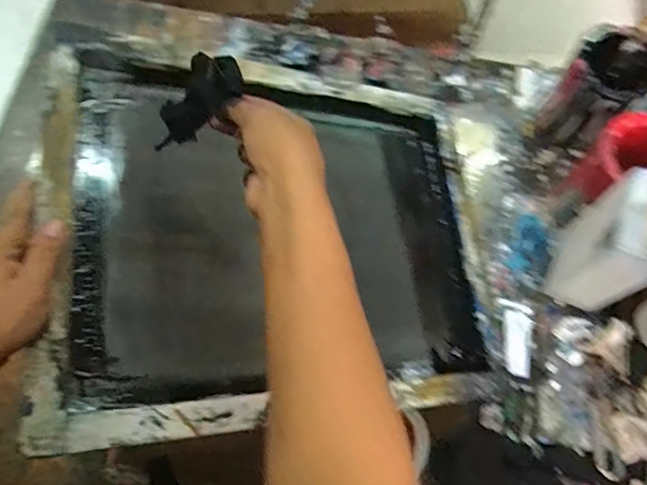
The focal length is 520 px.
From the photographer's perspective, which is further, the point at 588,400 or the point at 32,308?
the point at 588,400

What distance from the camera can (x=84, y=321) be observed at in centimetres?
47.3

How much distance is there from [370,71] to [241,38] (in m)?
0.215

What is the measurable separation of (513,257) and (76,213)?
54.2 centimetres

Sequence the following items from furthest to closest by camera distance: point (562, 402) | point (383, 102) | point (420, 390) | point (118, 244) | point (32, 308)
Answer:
point (383, 102) > point (562, 402) > point (420, 390) > point (118, 244) > point (32, 308)

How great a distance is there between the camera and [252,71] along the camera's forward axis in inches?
23.72

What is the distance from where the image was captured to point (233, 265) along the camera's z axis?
540mm

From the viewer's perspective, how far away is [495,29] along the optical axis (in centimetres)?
190.7

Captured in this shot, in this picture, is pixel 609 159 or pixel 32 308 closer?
pixel 32 308

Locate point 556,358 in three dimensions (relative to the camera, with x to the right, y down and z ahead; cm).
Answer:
(29.3, 14.6, 65.2)

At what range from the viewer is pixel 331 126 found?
651 millimetres

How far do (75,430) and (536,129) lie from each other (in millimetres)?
695

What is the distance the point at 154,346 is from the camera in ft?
1.607

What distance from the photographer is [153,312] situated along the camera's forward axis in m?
0.502

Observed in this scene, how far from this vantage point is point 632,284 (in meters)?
0.547

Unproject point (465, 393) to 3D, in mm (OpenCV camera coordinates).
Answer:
(164, 175, 603)

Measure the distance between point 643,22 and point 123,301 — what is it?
1936 millimetres

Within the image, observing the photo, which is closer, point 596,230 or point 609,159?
point 596,230

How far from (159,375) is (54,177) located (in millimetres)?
199

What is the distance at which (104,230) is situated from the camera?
502mm

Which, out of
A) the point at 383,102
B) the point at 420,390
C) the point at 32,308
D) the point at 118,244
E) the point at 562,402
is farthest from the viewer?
the point at 383,102

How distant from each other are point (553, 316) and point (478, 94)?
1.152 feet

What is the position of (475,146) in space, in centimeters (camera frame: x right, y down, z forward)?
(23.2, -14.7, 79.4)
